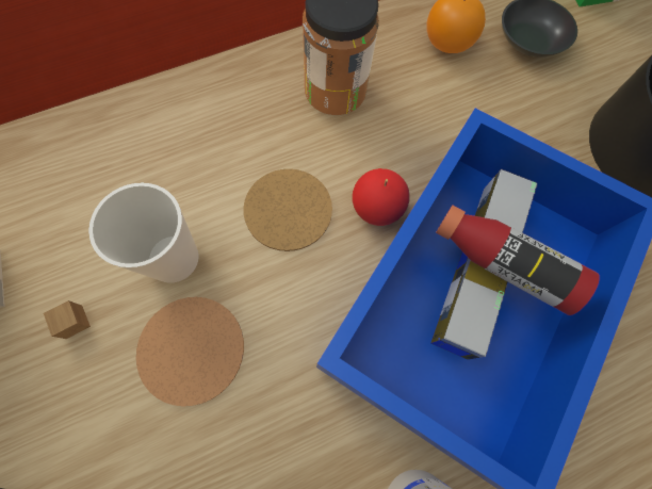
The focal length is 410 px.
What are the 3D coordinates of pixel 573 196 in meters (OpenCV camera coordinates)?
(0.258, -0.050, 0.433)

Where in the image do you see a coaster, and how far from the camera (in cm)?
(288, 210), 45.7 cm

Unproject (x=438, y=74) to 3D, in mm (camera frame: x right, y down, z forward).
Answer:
(144, -220, 531)

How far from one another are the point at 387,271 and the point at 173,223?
0.719 ft

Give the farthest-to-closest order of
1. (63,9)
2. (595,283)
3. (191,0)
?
(191,0) → (63,9) → (595,283)

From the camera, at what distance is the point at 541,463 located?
1.055 ft

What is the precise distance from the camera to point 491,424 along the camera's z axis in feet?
1.290

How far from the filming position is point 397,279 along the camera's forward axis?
437 mm

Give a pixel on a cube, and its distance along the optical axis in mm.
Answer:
[66,320], 390 mm

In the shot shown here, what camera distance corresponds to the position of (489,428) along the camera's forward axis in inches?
15.43

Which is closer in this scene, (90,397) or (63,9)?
(90,397)

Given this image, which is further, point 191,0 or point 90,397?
point 191,0

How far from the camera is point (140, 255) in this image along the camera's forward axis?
16.36 inches

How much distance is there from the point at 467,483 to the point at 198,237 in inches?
14.07

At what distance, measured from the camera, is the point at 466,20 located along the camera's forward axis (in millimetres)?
486

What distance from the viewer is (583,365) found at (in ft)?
1.130

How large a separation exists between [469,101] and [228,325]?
395 millimetres

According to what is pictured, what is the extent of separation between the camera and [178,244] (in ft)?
1.156

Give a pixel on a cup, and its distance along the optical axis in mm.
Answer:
(144, 232), 414 mm

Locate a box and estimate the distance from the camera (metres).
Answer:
[477,283], 0.390 metres

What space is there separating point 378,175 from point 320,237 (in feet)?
0.301
